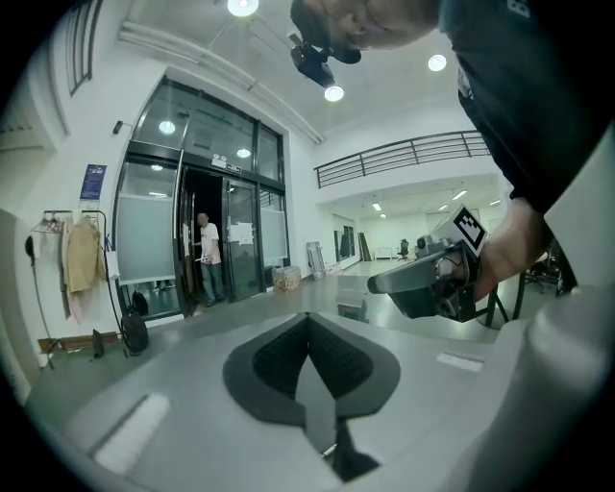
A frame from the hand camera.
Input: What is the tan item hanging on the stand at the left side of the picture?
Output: It is a garment, apparently a jacket or coat.
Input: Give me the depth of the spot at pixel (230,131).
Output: 2.6 meters
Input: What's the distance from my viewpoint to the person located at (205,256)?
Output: 2.2 meters
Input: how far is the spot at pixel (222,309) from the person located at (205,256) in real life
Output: 1.0 meters
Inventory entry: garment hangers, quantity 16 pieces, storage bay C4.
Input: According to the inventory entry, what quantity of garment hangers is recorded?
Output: 16 pieces
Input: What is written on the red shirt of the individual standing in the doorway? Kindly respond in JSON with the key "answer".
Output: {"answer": "The shirt of the individual standing in the doorway is white, not red."}
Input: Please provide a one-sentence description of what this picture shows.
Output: A wide-angle view from a gripper shows a bright, white-walled indoor space with a pale surface in the foreground, someone leaning in at the upper right, and another individual standing at a dark-framed glass doorway.
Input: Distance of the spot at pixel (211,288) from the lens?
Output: 2.4 meters
